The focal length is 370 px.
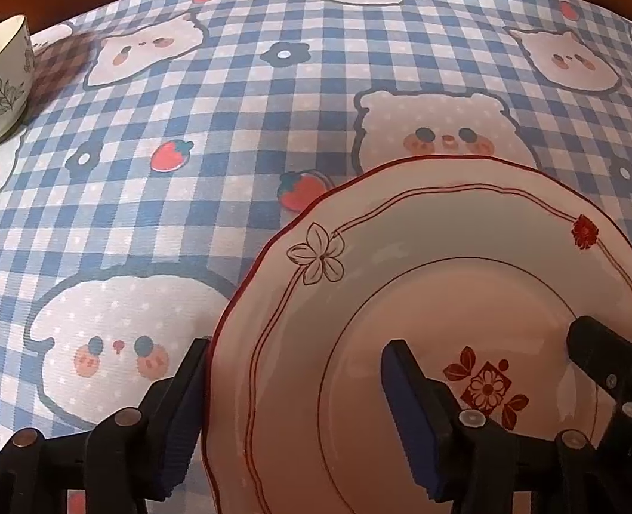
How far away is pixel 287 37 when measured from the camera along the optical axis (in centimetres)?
21.7

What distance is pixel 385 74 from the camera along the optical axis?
19.7 cm

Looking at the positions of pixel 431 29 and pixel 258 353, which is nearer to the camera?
pixel 258 353

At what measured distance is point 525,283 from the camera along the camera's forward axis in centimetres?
13.3

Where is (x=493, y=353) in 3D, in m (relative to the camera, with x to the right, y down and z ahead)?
(0.068, 0.037, 0.126)

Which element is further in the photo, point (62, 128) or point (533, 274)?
point (62, 128)

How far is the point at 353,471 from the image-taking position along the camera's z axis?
11.2 cm

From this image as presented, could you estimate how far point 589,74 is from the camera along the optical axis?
20.1 cm

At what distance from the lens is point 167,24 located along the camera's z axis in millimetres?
241

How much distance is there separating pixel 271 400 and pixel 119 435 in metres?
0.051

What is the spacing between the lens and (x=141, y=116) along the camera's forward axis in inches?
7.72

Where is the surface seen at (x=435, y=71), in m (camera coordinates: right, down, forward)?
(0.075, -0.113, 0.198)

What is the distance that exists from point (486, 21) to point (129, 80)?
0.895 feet

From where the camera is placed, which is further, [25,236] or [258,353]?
[25,236]

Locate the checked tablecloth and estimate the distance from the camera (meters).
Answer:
(234, 121), 0.187 meters

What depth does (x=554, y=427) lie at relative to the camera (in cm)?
11.1

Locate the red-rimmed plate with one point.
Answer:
(443, 312)

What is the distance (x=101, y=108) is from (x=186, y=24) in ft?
0.332

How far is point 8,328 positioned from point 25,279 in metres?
0.030
